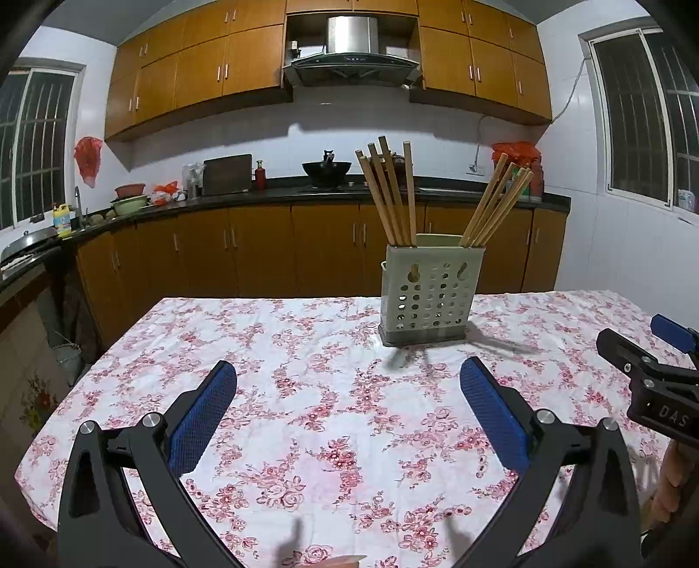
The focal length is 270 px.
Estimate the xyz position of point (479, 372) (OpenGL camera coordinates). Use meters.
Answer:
(0.053, -0.036, -0.096)

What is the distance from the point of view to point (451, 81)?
1341 mm

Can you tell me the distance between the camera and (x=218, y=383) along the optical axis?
94mm

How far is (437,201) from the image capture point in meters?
1.463

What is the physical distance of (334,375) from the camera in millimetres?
316

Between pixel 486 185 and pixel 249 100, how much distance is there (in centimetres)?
198.8

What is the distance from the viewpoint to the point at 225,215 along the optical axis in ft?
4.732

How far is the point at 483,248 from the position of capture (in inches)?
12.88

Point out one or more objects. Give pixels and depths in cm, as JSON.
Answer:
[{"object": "tablecloth", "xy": [332, 393], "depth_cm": 28.7}]

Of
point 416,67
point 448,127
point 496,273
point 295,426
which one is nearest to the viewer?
point 295,426

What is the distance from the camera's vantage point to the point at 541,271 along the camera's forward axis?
163.9 cm

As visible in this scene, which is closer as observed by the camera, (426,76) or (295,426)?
(295,426)

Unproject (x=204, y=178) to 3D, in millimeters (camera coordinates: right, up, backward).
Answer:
(-1148, 843, -1813)

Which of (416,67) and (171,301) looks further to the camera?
(416,67)

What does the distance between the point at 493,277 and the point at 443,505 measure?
176.0cm

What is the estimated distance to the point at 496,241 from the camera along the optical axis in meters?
1.552

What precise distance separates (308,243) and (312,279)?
0.226 meters

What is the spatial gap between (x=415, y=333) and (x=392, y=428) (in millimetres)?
162
